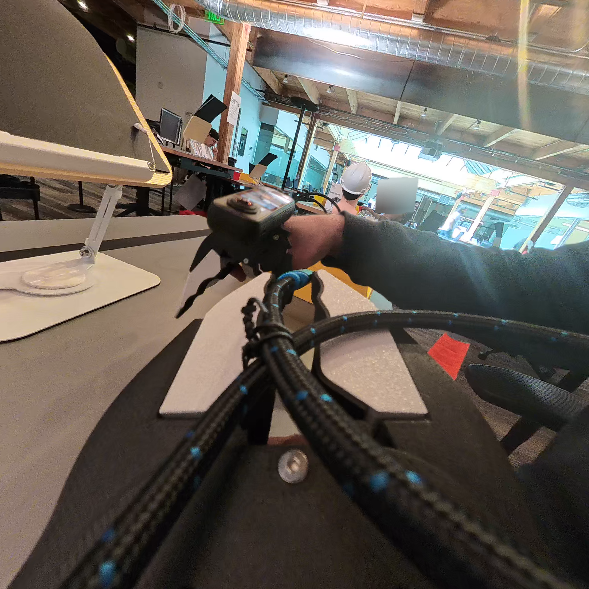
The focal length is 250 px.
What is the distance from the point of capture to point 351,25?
2985 millimetres

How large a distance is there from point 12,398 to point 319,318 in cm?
26.4

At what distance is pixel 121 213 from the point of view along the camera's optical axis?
262.0 cm

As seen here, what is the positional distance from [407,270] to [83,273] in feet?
1.510

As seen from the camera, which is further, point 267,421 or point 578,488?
point 578,488

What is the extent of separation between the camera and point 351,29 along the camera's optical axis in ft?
9.886

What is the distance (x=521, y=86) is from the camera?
3.046 meters

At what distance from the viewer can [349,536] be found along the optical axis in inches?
1.60

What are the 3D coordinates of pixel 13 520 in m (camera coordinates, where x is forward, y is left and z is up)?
(0.141, 0.161, -0.129)

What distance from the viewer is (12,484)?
15.4cm

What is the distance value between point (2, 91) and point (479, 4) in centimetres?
463.2

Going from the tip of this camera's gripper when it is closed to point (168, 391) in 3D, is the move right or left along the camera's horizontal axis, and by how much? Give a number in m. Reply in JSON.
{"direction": "left", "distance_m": 0.034}

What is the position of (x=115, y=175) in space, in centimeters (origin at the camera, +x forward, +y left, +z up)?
(30.9, 22.4, 15.0)

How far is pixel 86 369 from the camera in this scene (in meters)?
0.239

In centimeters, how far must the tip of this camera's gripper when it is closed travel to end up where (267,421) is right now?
9.3

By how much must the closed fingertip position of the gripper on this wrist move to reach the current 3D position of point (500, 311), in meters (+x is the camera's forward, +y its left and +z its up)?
(0.173, -0.262, -0.033)

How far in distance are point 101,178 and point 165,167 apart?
12.5cm

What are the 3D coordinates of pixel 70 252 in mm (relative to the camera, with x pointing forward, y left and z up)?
(418, 379, 71)

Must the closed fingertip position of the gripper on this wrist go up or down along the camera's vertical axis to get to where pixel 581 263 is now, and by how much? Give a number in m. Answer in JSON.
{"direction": "up", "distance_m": 0.023}

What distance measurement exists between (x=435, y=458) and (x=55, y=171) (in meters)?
0.379

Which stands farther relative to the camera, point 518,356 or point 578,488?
point 518,356

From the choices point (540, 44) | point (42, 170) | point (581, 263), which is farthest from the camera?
point (540, 44)

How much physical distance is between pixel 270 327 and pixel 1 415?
0.827 ft

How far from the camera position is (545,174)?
16.066 ft

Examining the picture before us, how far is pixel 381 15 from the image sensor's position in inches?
124.10

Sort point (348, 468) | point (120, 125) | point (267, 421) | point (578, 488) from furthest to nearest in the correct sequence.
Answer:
point (120, 125), point (578, 488), point (267, 421), point (348, 468)
